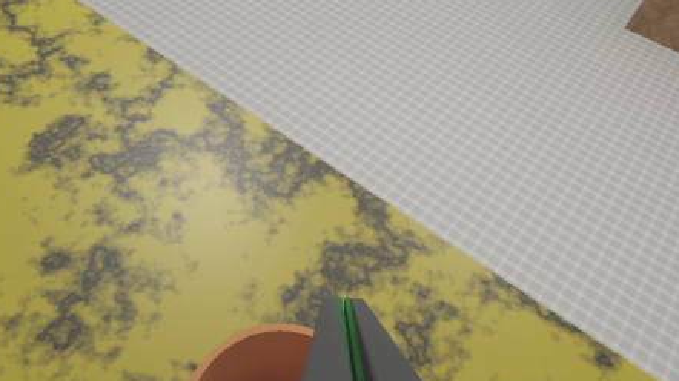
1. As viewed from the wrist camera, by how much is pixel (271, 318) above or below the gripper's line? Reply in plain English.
Approximately 3.3 inches down.
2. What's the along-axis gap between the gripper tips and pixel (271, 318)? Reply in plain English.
Approx. 5.9 inches.
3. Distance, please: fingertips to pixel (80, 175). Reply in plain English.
The gap is 10.5 inches.
